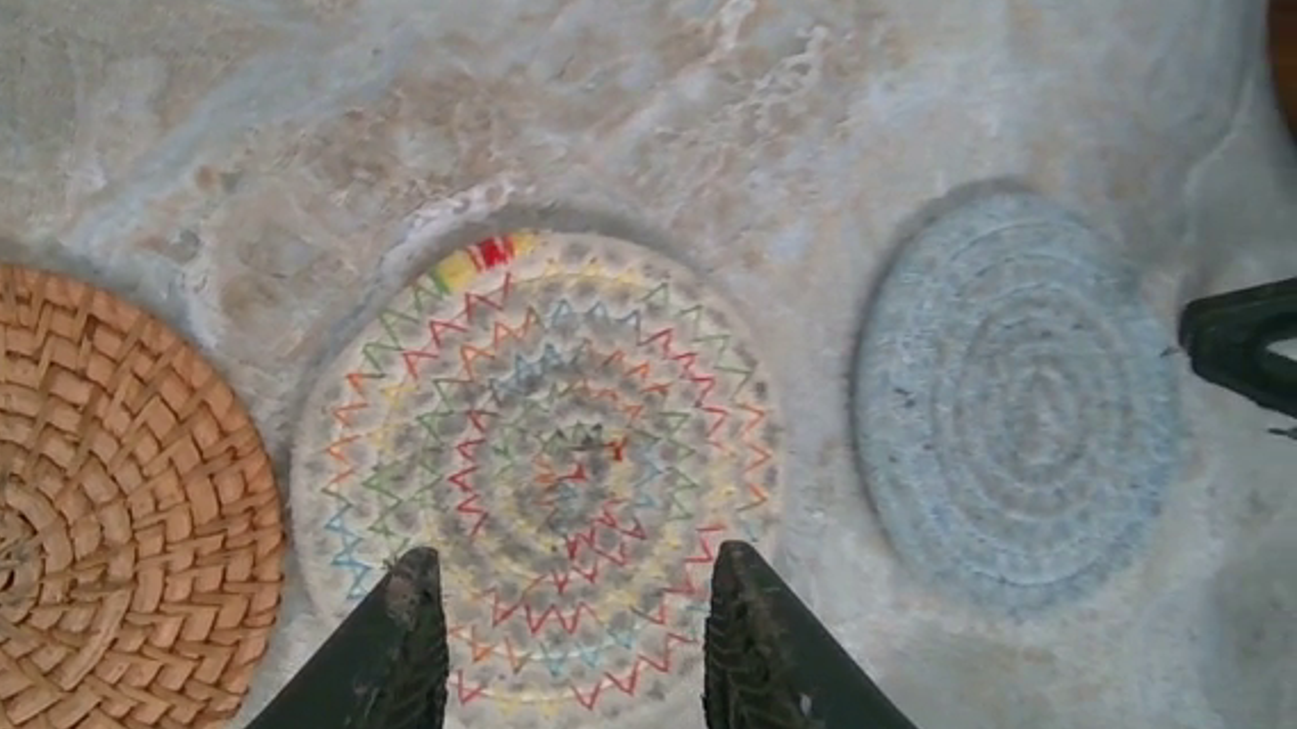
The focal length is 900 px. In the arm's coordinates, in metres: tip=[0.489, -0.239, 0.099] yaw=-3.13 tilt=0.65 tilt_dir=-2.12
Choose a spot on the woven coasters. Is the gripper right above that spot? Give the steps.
Woven coasters: at (541, 477)
Where the gripper would land: (413, 479)
Offset right in the image ~ 0.026 m
Offset up in the image ~ -0.001 m
Image right, in the arm's axes = (cos(yaw), sin(yaw)) = (cos(-3.13), sin(-3.13)) = (-1.000, -0.012)
Image up, in the arm's axes = (-sin(yaw), cos(yaw)) = (0.012, -1.000)
Move = offset right * image right + offset up * image up = 0.026 * (-1.000, -0.012) + (-0.001) * (0.012, -1.000) = (-0.026, 0.001) m
Target = tip + move = (0.489, -0.239) + (-0.026, 0.001) = (0.463, -0.238) m
Length of the move = sqrt((-0.026)**2 + 0.001**2) = 0.026 m
Lined up (within 0.02 m)? 0.026 >= 0.02, so no
